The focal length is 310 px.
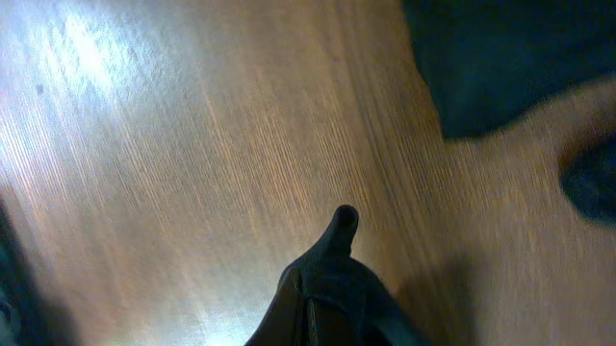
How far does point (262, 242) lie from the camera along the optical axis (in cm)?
24.9

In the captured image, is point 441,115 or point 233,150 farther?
point 233,150

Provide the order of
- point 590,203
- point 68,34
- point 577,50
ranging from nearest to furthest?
point 577,50 → point 590,203 → point 68,34

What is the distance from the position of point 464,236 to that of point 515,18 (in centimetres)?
14.9

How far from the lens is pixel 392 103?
8.87 inches

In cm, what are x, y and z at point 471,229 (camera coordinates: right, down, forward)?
(11.9, 4.1, 22.9)

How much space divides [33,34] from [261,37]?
19.0 centimetres

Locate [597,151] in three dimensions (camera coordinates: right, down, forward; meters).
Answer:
(0.194, -0.015, 0.208)

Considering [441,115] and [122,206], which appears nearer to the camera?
[441,115]

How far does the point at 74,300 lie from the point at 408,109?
0.327 m

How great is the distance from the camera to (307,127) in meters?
0.234

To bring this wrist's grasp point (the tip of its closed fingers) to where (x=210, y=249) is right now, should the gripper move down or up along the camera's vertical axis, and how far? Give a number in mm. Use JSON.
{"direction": "down", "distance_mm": 28}

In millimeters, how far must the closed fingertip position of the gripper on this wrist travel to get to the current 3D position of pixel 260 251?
162

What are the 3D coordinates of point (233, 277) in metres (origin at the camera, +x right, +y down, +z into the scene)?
(-0.062, 0.085, 0.255)

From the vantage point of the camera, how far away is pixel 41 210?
269mm

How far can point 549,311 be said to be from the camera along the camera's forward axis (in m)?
0.228

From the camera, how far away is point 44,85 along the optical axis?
256 mm

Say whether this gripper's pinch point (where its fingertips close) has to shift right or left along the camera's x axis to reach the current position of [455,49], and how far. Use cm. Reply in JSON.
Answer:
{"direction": "right", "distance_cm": 7.6}

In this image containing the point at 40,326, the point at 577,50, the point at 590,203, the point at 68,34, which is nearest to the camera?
the point at 577,50

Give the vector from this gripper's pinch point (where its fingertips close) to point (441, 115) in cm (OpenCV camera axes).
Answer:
(7.7, -6.7, 8.3)

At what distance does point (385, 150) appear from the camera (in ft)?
0.753

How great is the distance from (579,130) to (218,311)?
304 mm

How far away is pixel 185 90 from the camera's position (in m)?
0.242

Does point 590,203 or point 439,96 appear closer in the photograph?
point 439,96

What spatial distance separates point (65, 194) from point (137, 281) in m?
0.096

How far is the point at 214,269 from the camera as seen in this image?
25.6 cm

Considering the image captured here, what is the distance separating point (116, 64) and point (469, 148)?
277 millimetres
